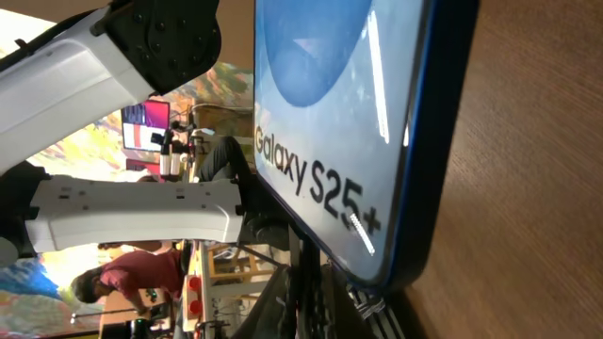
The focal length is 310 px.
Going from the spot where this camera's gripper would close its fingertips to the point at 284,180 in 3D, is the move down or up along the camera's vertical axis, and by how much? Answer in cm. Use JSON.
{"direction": "up", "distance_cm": 3.2}

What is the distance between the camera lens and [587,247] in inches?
7.83

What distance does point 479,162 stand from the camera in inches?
10.66

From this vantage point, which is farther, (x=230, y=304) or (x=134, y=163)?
(x=134, y=163)

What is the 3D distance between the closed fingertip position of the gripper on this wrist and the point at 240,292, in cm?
147.7

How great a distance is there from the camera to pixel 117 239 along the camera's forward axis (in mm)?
316

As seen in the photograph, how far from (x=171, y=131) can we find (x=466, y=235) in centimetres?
206.7

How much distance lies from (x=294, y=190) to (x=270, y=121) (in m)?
0.024

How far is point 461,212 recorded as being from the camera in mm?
283

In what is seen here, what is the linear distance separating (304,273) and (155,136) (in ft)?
7.611

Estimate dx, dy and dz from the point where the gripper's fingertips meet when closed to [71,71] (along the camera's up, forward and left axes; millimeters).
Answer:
(101, 109, 153)

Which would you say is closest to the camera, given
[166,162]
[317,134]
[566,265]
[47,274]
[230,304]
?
[317,134]

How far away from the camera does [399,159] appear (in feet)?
0.133

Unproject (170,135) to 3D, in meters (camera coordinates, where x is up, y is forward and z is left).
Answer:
(0.226, 2.044, 0.861)

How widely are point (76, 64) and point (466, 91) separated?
318 millimetres

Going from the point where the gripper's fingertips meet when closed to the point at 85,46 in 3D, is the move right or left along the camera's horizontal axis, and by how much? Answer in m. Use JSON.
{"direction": "left", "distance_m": 0.138}

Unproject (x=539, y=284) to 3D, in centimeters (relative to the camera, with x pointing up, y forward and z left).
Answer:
(-8.5, 22.2, -17.7)

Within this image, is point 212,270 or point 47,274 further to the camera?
point 47,274

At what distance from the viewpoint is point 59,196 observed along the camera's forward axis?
0.290 m

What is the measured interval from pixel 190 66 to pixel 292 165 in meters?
0.175

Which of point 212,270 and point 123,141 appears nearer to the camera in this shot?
point 212,270

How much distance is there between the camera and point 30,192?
28.1 centimetres

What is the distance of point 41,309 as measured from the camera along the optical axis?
315.9 cm

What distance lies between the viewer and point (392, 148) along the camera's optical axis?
0.137 feet

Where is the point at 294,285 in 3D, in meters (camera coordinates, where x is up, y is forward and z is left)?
(-0.030, 0.079, 0.001)

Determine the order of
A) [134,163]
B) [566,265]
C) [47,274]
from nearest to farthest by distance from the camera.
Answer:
[566,265] → [134,163] → [47,274]

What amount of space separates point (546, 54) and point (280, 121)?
25.2cm
